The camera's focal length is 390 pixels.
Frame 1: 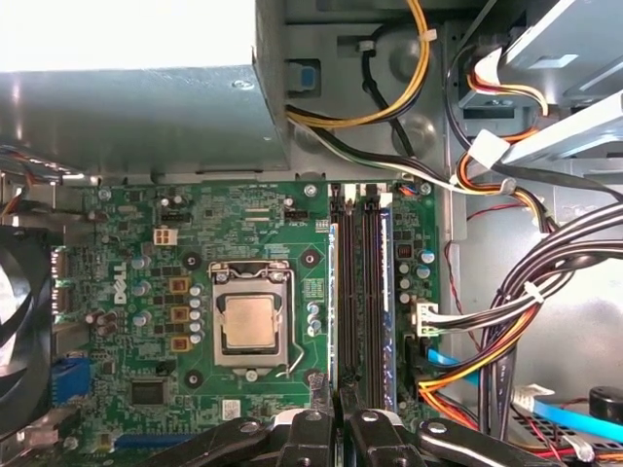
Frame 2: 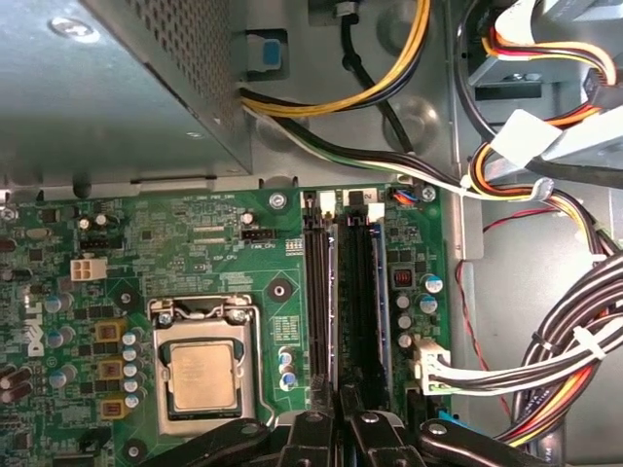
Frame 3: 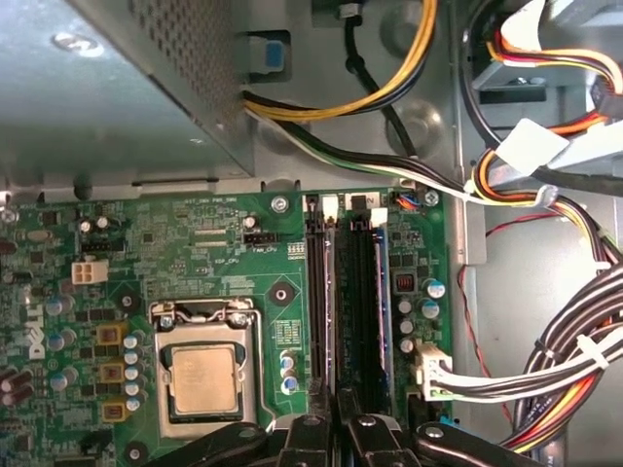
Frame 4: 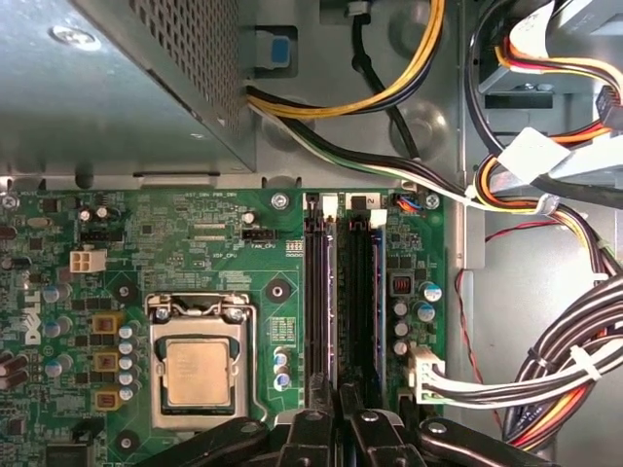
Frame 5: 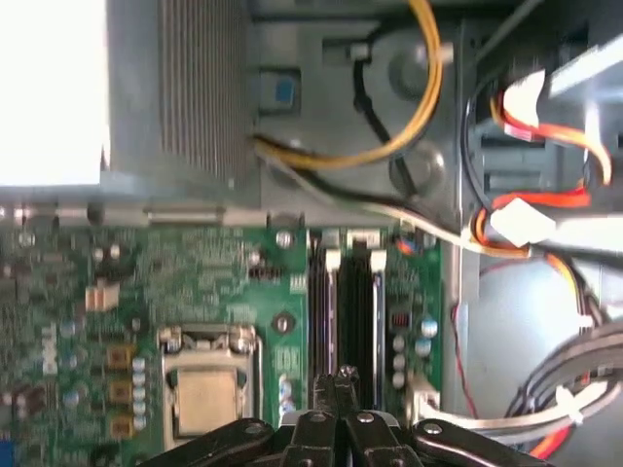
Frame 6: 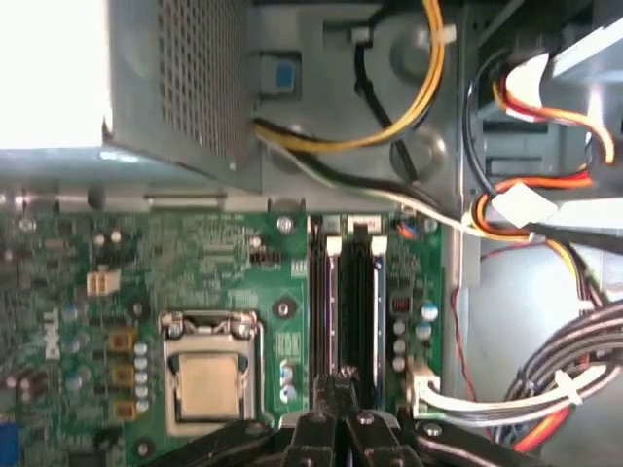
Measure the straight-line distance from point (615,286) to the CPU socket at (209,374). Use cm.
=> 18.5cm
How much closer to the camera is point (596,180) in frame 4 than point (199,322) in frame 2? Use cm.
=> 6.8cm
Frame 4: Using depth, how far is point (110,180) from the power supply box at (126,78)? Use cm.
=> 14.0cm
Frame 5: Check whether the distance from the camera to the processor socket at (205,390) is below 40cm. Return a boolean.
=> true
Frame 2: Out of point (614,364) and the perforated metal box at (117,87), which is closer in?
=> the perforated metal box at (117,87)
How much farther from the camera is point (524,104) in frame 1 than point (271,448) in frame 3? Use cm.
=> 15.6cm
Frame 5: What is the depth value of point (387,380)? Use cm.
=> 18.9cm
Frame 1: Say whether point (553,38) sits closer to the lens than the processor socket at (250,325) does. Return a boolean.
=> true
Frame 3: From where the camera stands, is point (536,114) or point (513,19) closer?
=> point (513,19)
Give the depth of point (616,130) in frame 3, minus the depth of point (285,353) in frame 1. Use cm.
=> -14.6cm
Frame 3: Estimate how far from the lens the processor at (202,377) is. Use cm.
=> 18.4cm
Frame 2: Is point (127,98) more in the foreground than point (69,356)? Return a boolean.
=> true
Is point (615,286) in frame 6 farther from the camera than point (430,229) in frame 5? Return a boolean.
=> false
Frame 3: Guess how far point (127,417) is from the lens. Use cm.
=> 18.9cm
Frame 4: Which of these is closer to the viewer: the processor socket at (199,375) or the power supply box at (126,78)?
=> the power supply box
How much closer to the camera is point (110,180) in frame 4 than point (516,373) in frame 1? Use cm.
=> 6.9cm
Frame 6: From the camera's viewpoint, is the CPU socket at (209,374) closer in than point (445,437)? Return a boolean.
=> false
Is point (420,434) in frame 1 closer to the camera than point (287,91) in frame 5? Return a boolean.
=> true
